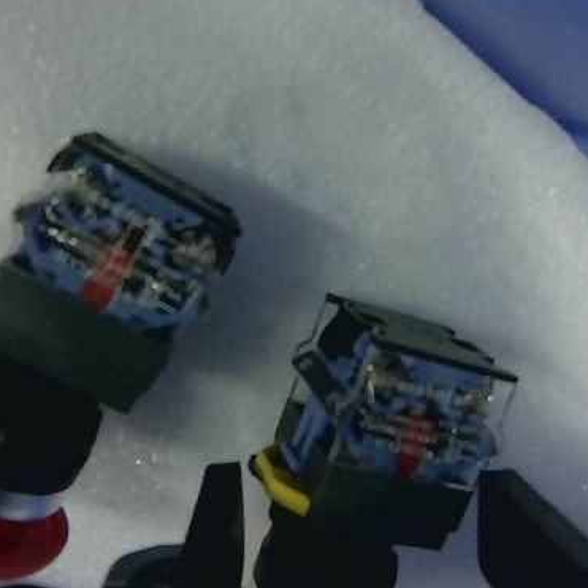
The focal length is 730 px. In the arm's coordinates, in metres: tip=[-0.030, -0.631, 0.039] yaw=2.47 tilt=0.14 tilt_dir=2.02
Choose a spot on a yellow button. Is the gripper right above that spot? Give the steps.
Yellow button: at (282, 482)
Going straight down, the gripper lands at: (360, 504)
Gap right in the image ≈ -0.018 m
Gap up in the image ≈ 0.013 m
Image right, in the arm's axes = (cos(yaw), sin(yaw)) = (cos(2.47), sin(2.47)) = (-0.783, 0.622)
Image up, in the arm's axes = (-sin(yaw), cos(yaw)) = (-0.622, -0.783)
Move = gap right × image right + gap up × image up = -0.018 × (-0.783, 0.622) + 0.013 × (-0.622, -0.783) = (0.006, -0.021) m
New position = tip + move = (-0.030, -0.631) + (0.006, -0.021) = (-0.024, -0.652) m
Length of the move = √(0.006² + (-0.021)²) = 0.022 m
Lined up (within 0.02 m)? 0.022 ≥ 0.02, so no
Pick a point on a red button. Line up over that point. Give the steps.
Red button: at (86, 335)
Going straight down, the gripper lands at: (360, 504)
Gap right in the image ≈ -0.052 m
Gap up in the image ≈ 0.047 m
Image right, in the arm's axes = (cos(yaw), sin(yaw)) = (cos(2.47), sin(2.47)) = (-0.783, 0.622)
Image up, in the arm's axes = (-sin(yaw), cos(yaw)) = (-0.622, -0.783)
Move = gap right × image right + gap up × image up = -0.052 × (-0.783, 0.622) + 0.047 × (-0.622, -0.783) = (0.011, -0.069) m
New position = tip + move = (-0.030, -0.631) + (0.011, -0.069) = (-0.019, -0.700) m
Length of the move = √(0.011² + (-0.069)²) = 0.070 m
Already lined up (within 0.02 m)? 0.070 ≥ 0.02, so no
